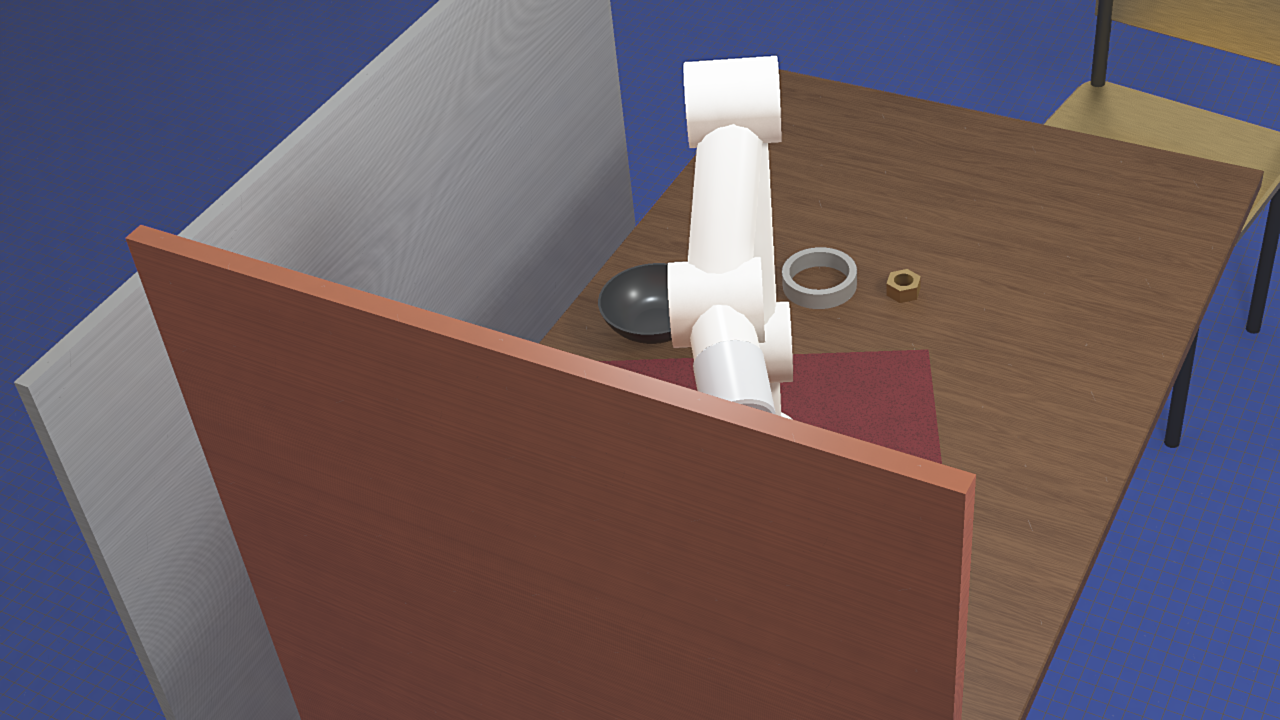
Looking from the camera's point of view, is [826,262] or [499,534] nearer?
[499,534]

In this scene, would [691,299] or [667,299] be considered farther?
[667,299]

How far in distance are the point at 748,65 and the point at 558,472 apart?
1.771 ft

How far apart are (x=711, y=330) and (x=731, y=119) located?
21.2 cm

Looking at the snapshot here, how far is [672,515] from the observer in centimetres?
133.6

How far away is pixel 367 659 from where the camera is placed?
1.744 m

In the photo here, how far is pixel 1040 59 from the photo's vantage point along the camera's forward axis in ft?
13.898

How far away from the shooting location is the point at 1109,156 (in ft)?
7.692

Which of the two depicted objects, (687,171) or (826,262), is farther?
(687,171)

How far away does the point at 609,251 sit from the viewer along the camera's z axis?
289.7cm

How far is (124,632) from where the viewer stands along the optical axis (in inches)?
122.79

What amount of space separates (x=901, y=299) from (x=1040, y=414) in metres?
0.254

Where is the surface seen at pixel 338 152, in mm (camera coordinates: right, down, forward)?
(-376, -259, 2145)

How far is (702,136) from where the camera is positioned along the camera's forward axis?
1.721m

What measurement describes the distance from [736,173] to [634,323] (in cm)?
48.9

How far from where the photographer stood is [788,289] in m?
2.171

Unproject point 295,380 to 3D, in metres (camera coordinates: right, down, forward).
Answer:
(-0.295, 0.018, 1.476)

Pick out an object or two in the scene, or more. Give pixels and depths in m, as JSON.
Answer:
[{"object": "nut", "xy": [903, 286], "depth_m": 2.149}, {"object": "bowl", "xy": [638, 303], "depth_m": 2.189}]
